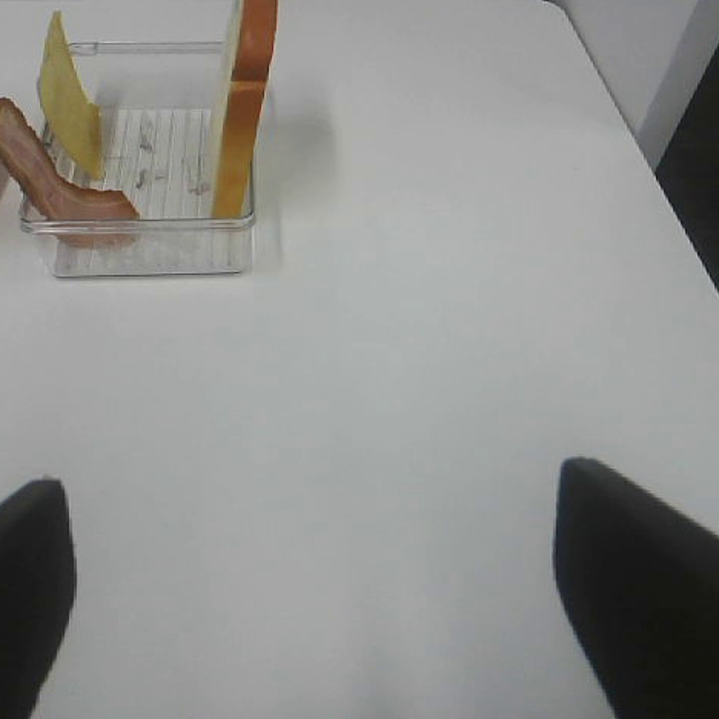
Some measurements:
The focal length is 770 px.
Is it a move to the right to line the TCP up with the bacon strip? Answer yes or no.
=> No.
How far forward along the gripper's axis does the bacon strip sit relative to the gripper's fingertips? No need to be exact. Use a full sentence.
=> The forward offset of the bacon strip from the gripper's fingertips along the gripper's pointing direction is 0.34 m.
